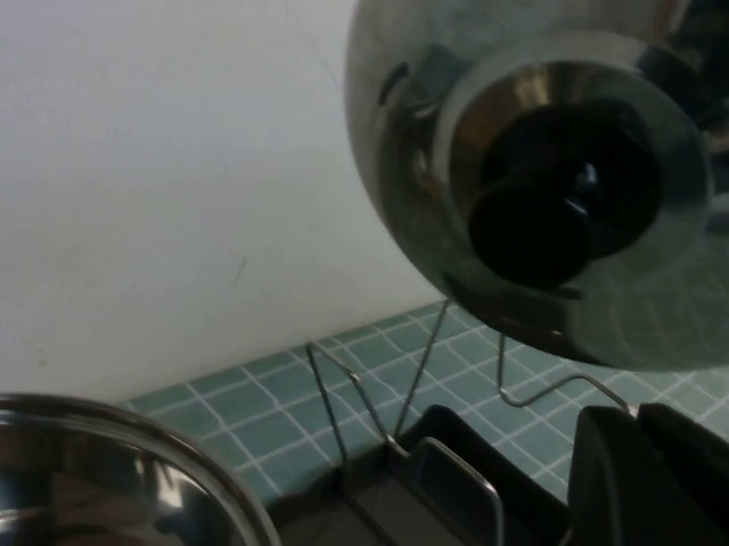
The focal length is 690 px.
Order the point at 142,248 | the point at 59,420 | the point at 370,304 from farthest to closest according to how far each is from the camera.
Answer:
the point at 370,304 > the point at 142,248 > the point at 59,420

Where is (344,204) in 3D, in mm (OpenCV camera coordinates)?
(-13, -65, 574)

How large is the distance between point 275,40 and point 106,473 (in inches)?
11.56

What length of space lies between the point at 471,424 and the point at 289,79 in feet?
1.07

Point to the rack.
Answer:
(457, 455)

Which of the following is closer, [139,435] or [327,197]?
[139,435]

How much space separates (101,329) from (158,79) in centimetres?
18.3

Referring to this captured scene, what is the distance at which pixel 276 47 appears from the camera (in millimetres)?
469

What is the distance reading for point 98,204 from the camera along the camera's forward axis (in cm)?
44.9

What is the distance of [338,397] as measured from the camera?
605mm

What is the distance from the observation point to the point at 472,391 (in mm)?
643

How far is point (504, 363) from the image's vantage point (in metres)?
0.69

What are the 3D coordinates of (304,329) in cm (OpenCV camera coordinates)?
(-5.1, 4.3, 62.9)

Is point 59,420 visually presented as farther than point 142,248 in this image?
No

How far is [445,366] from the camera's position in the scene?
67.2 cm

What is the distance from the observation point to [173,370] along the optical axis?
558 millimetres

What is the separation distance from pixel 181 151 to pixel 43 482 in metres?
0.22

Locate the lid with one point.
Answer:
(537, 172)

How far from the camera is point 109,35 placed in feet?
1.33
